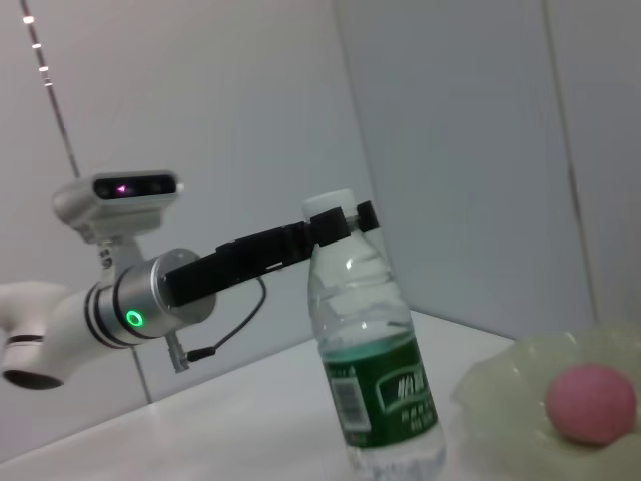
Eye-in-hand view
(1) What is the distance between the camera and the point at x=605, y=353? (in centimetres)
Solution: 54.8 centimeters from the camera.
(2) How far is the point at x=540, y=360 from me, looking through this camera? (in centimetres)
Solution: Roughly 56.2 centimeters from the viewpoint.
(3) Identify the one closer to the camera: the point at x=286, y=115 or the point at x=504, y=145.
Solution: That's the point at x=504, y=145.
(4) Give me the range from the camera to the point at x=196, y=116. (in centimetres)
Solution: It's roughly 82.6 centimeters from the lens.
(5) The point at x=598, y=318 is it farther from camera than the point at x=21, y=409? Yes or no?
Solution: no
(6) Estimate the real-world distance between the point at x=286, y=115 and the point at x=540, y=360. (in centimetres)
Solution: It comes to 50.0 centimeters.
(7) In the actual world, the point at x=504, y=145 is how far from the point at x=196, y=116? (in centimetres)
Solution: They're about 41.2 centimeters apart.
